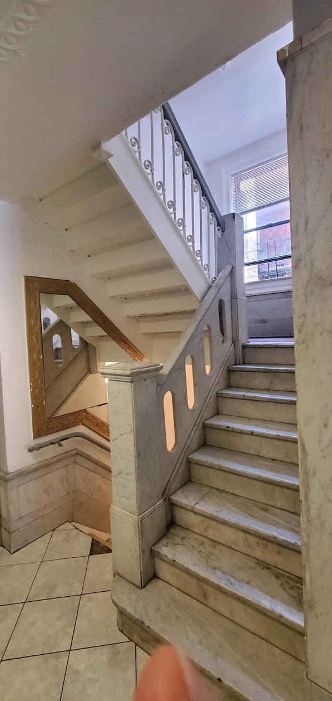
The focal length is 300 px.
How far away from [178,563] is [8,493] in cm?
144

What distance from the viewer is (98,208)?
218 cm

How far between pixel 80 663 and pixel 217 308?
86.6 inches

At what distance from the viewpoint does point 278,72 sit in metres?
3.25

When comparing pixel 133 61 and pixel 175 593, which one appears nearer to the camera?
pixel 133 61

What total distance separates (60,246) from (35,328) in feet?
2.41

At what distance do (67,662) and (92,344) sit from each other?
8.14ft

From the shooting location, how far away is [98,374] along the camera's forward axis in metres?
3.31

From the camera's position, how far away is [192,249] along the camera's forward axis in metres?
2.29

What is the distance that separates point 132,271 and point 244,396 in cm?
142

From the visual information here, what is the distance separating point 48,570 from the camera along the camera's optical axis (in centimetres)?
207

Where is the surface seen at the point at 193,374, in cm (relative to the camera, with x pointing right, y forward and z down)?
(20, 218, 17)

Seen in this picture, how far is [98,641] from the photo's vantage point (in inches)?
60.8

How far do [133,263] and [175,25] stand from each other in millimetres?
1431

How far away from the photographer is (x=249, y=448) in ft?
6.57

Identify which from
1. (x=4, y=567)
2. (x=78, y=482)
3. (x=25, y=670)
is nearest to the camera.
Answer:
(x=25, y=670)

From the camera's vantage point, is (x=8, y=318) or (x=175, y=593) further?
(x=8, y=318)

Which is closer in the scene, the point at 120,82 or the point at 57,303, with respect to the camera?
the point at 120,82

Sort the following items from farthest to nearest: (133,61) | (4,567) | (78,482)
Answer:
(78,482), (4,567), (133,61)

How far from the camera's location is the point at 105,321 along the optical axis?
298 centimetres

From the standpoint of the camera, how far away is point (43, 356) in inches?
98.4

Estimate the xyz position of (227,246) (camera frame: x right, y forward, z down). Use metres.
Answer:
(0.54, 2.63, -0.93)

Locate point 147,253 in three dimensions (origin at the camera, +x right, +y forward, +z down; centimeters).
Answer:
(-15, 230, -75)
